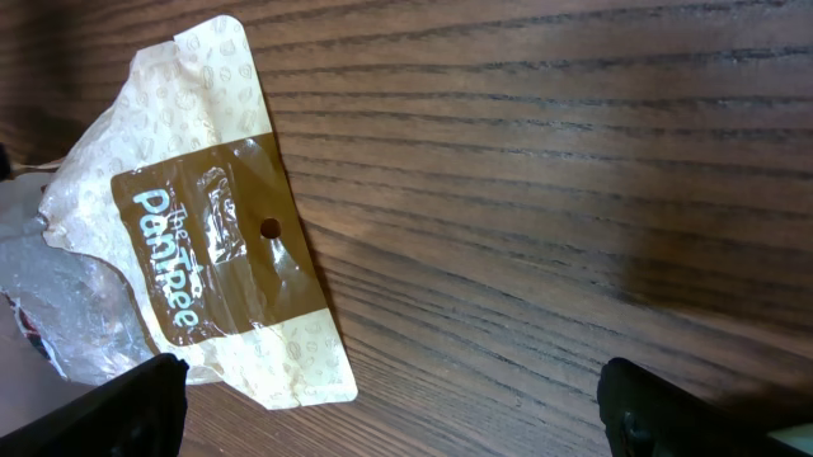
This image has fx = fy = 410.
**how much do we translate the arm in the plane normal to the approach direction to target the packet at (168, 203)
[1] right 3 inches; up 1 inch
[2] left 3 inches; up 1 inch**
[2]

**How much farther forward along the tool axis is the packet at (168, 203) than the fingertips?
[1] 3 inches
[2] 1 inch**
[1]

